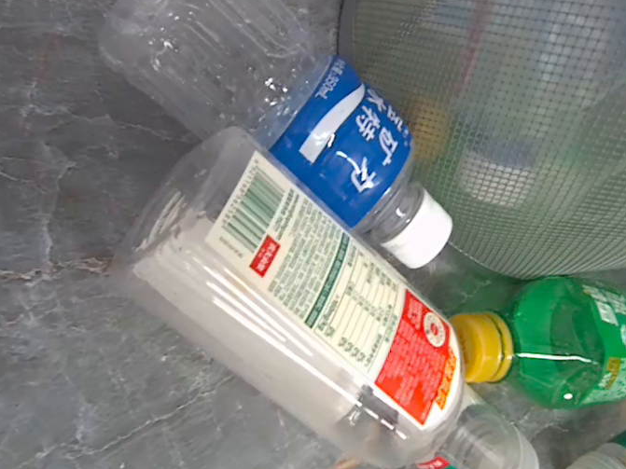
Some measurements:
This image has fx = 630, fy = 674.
Identify the one closer to the camera: the surface at <598, 9> or the surface at <434, 159>. The surface at <598, 9>.
How far off is the surface at <167, 69> from the surface at <598, 9>? 15.0 centimetres.
Depth estimate for the surface at <111, 260>, please. 23.2 centimetres.
